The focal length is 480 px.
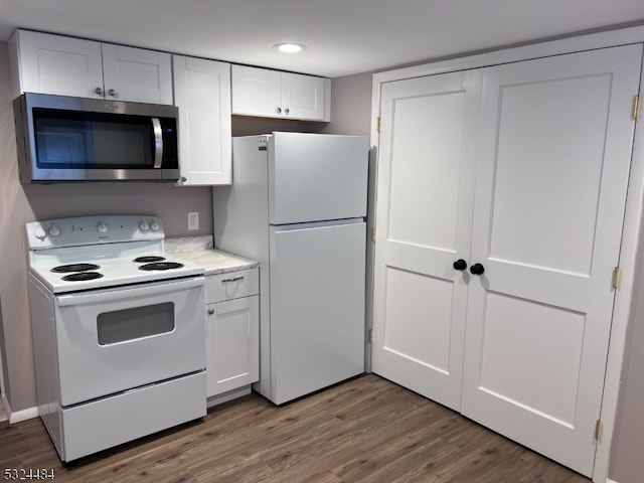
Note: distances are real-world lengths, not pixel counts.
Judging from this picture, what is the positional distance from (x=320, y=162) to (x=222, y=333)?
1172 mm

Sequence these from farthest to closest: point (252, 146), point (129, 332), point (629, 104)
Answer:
1. point (252, 146)
2. point (129, 332)
3. point (629, 104)

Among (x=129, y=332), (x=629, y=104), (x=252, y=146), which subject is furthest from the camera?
(x=252, y=146)

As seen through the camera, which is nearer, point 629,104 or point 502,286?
point 629,104

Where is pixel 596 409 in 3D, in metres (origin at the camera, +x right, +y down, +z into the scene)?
(1.29, 0.79, 2.25)

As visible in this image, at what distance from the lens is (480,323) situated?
269 centimetres

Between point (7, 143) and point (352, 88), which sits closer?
point (7, 143)

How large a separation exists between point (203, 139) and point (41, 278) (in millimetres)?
1156

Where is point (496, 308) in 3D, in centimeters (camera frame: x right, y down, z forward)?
(95, 36, 261)

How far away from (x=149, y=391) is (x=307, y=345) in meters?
0.97

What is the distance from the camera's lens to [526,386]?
252 cm

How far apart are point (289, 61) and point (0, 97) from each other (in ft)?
5.09

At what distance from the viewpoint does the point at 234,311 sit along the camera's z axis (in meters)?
2.87

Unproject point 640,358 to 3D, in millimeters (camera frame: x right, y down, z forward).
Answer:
(1394, 513, 2096)

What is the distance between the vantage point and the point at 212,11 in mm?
1940

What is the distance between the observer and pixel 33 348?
270 centimetres

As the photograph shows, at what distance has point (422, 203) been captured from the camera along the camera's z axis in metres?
2.92

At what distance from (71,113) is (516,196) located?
2264mm

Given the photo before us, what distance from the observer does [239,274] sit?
9.33 ft

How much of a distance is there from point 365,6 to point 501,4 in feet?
1.69

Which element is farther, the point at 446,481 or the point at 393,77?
the point at 393,77

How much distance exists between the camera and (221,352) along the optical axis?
112 inches

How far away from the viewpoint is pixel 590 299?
87.6 inches
